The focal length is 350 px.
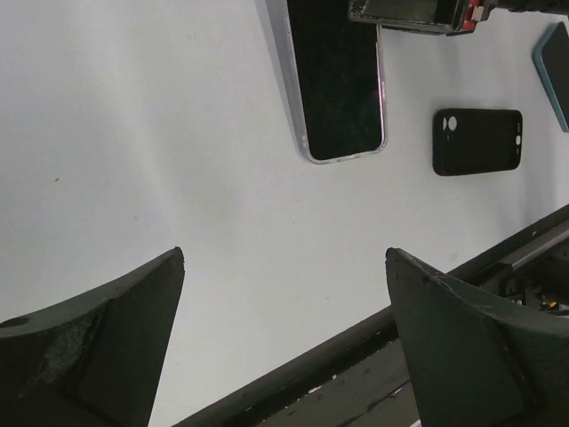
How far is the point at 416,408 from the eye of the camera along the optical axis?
416mm

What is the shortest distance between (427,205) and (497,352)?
34.9cm

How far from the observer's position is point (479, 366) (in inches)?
3.03

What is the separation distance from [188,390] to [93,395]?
9.36 inches

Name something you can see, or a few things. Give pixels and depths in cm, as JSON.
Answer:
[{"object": "phone", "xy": [338, 80], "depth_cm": 31.5}]

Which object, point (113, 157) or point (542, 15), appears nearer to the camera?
point (113, 157)

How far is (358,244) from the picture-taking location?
0.356 metres

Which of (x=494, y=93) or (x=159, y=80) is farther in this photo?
(x=494, y=93)

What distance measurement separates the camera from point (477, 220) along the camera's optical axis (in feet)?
1.448

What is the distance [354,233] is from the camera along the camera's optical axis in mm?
352

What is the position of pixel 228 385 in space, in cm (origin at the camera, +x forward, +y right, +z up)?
(30.7, -5.2, -15.1)

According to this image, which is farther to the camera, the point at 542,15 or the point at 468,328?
the point at 542,15

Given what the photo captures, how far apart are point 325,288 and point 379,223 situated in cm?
9.0

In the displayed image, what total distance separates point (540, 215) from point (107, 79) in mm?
578

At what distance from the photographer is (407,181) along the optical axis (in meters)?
0.379

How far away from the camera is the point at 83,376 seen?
3.02 inches

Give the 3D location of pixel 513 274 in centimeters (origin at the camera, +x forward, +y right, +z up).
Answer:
(47.8, 31.4, -8.1)

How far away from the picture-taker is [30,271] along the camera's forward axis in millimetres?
232
